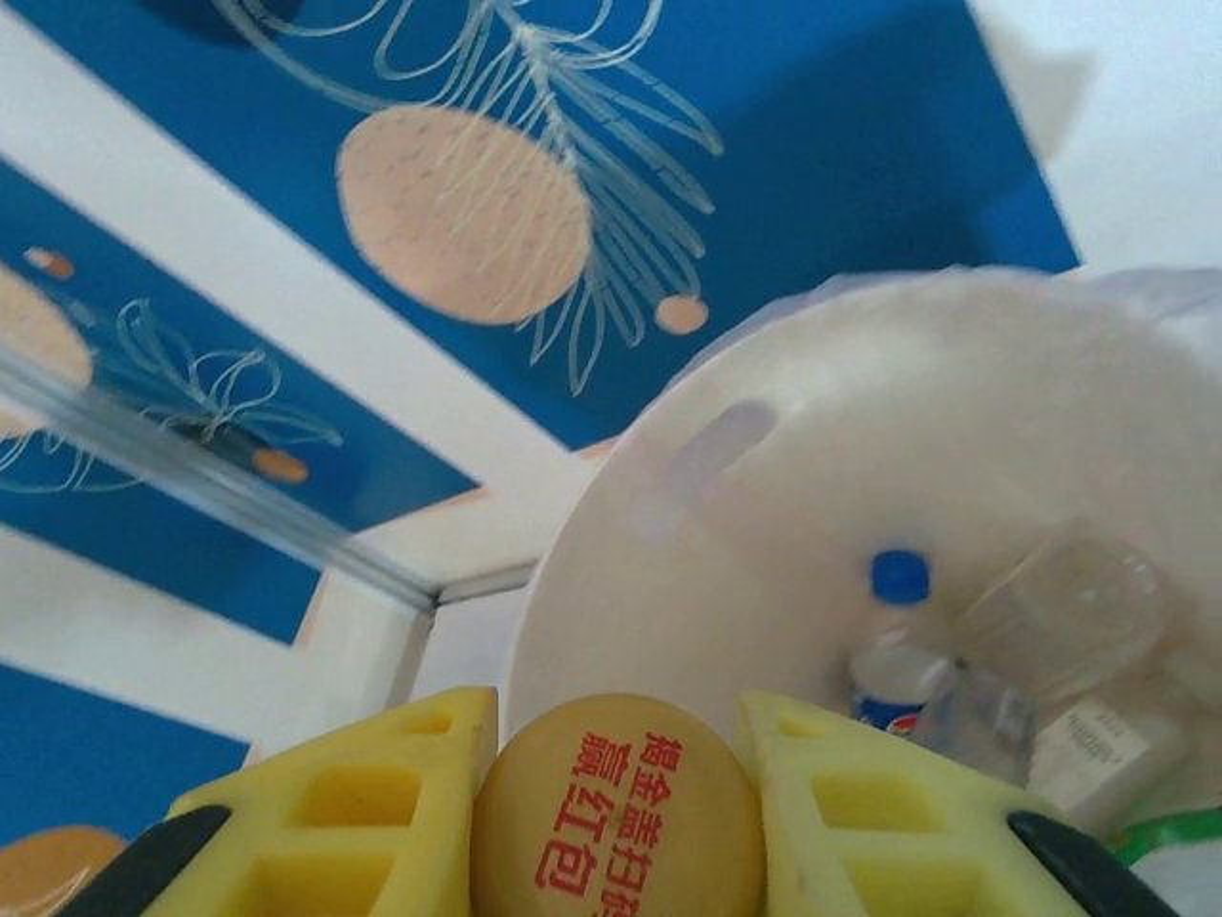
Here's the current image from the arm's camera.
**Question:** Distance from camera: which is greater, the bin or the bottle located at (902, 663)?
**Answer:** The bottle

**Question:** In the real world, how wide is the blue cap?
**Answer:** 2.9 cm

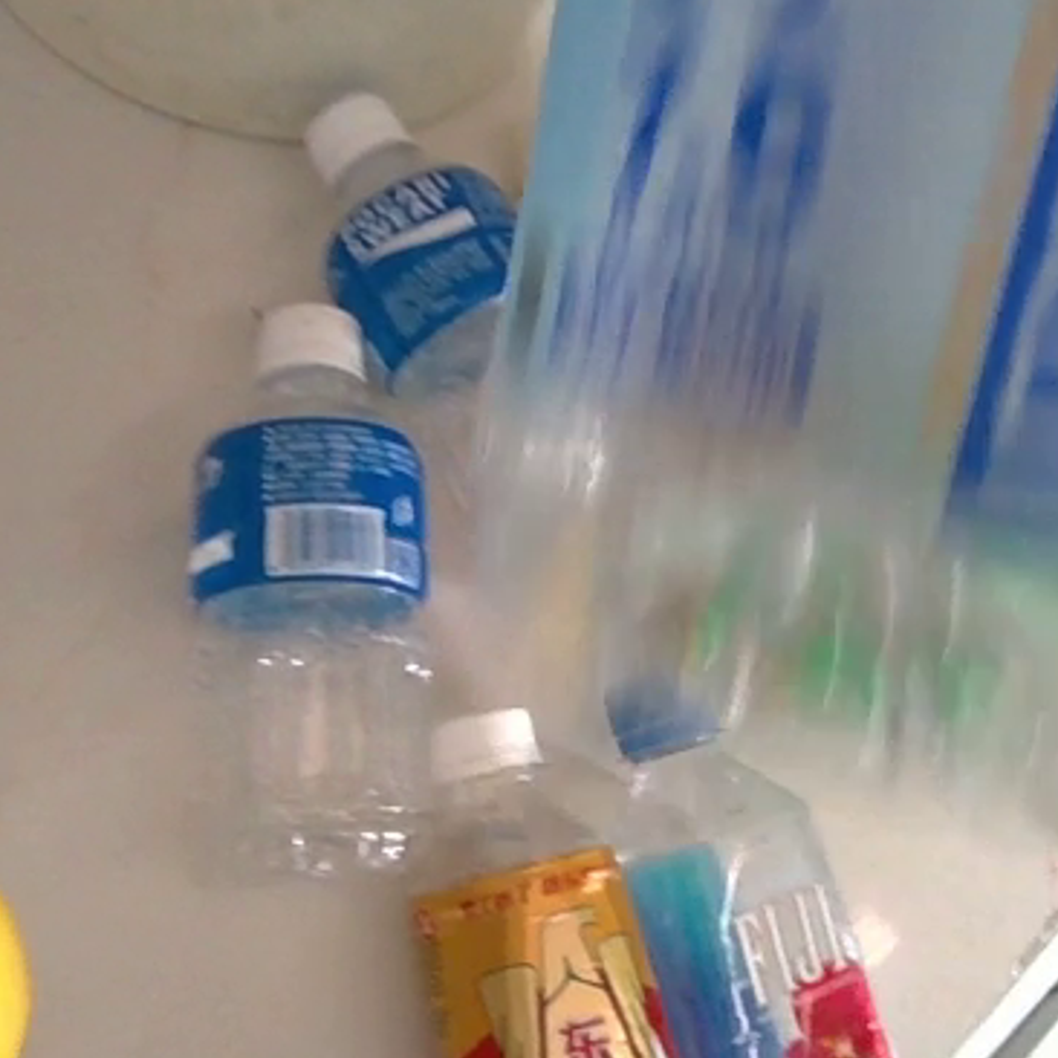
**Question:** In the real world, how wide is the blue label located at (417, 252)?
**Answer:** 5.8 cm

